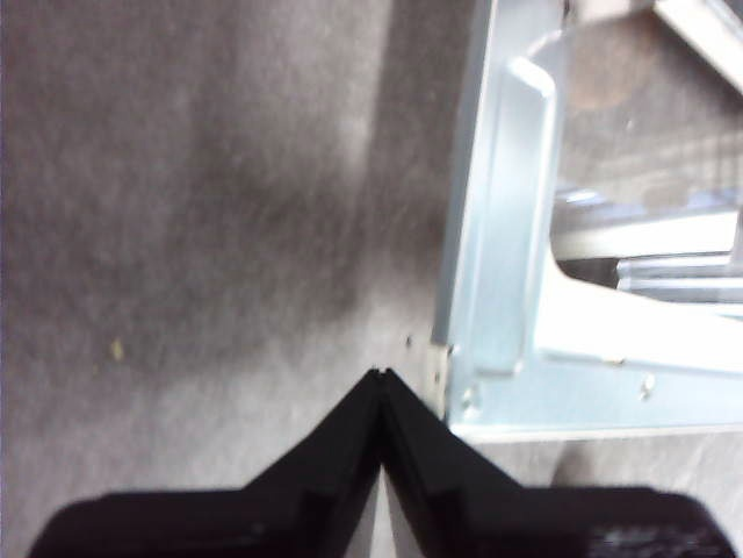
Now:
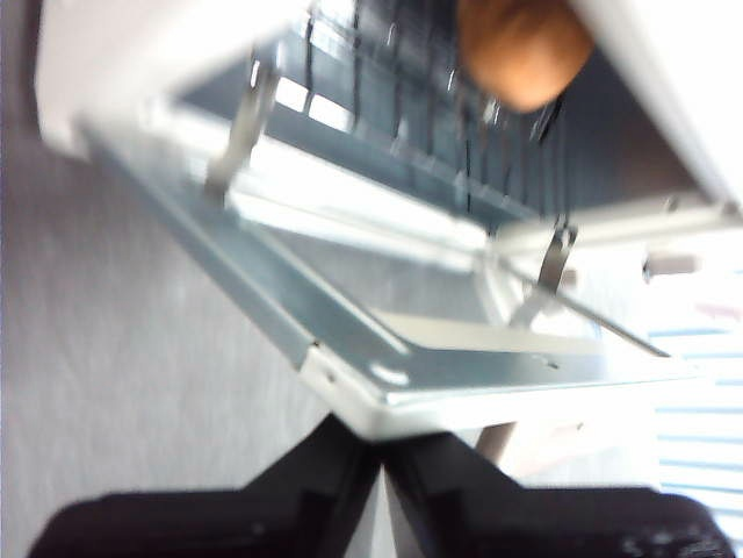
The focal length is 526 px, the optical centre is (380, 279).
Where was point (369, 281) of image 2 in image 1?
[700, 121]
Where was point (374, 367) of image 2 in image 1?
moved
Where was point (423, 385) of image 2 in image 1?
moved
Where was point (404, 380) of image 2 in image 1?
moved
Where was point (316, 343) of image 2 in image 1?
moved
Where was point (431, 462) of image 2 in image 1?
on the gripper
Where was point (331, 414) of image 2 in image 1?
on the gripper
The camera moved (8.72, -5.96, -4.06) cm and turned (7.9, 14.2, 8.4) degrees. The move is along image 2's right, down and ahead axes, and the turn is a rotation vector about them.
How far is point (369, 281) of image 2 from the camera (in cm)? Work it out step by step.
Match in image 1: (700, 121)
Lens distortion: small
Without the rotation = (700, 121) rotated by (-7.9, -14.2, -8.4) degrees = (518, 179)
Disparity in x = 518 - 369 = 149 px
Pixels from centre = 518 - 380 = 138 px
Depth = (focal length * move right - pixels from centre * move ahead) / disparity = (526 * 8.72 - 138 * (-4.06)) / 149 = (4586.72 - (-560.28)) / 149 = 5147 / 149 = 34.5 cm
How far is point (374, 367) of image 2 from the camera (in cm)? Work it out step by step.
Match in image 1: it moved, so can't triangulate
Depth by eye ≈ 9.4 cm
